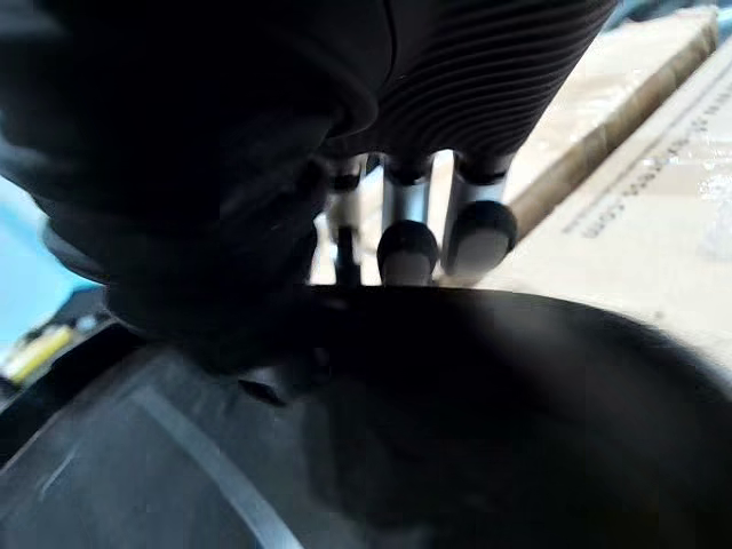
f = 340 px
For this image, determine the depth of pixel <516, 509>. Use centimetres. 6.2 centimetres
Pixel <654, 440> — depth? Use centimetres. 6.3 centimetres
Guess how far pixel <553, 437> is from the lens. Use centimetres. 6.8 centimetres
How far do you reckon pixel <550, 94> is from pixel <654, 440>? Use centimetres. 6.7 centimetres
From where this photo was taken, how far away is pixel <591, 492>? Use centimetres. 6.1 centimetres
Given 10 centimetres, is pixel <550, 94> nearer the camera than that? yes
